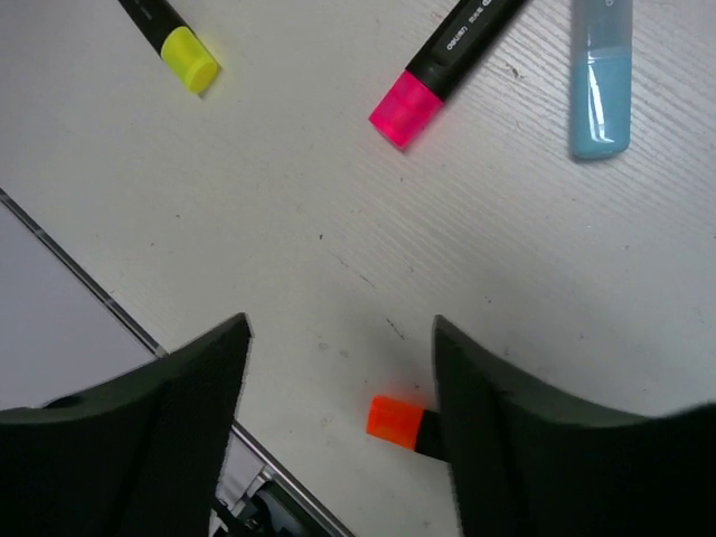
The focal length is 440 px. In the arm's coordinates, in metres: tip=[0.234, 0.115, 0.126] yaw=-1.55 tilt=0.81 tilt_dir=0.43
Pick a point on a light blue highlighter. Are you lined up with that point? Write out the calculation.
Light blue highlighter: at (600, 128)
Where the gripper would land if lowered straight down: (423, 275)
Gap right in the image ≈ 0.084 m
Gap up in the image ≈ 0.076 m
Image right, in the arm's axes = (cos(yaw), sin(yaw)) = (cos(-1.55), sin(-1.55)) = (0.021, -1.000)
Image up, in the arm's axes = (-sin(yaw), cos(yaw)) = (1.000, 0.021)
Move = gap right * image right + gap up * image up = 0.084 * (0.021, -1.000) + 0.076 * (1.000, 0.021) = (0.078, -0.082) m
New position = tip + move = (0.234, 0.115) + (0.078, -0.082) = (0.312, 0.033) m
Distance to move = sqrt(0.078^2 + (-0.082)^2) = 0.113 m
Lined up (within 0.02 m)? 0.113 >= 0.02, so no
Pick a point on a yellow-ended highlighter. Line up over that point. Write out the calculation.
Yellow-ended highlighter: at (160, 22)
Where the gripper would land if lowered straight down: (423, 275)
Gap right in the image ≈ -0.171 m
Gap up in the image ≈ 0.154 m
Image right, in the arm's axes = (cos(yaw), sin(yaw)) = (cos(-1.55), sin(-1.55)) = (0.021, -1.000)
Image up, in the arm's axes = (-sin(yaw), cos(yaw)) = (1.000, 0.021)
Move = gap right * image right + gap up * image up = -0.171 * (0.021, -1.000) + 0.154 * (1.000, 0.021) = (0.150, 0.174) m
New position = tip + move = (0.234, 0.115) + (0.150, 0.174) = (0.384, 0.289) m
Distance to move = sqrt(0.150^2 + 0.174^2) = 0.230 m
Already lined up (within 0.02 m)? 0.230 >= 0.02, so no
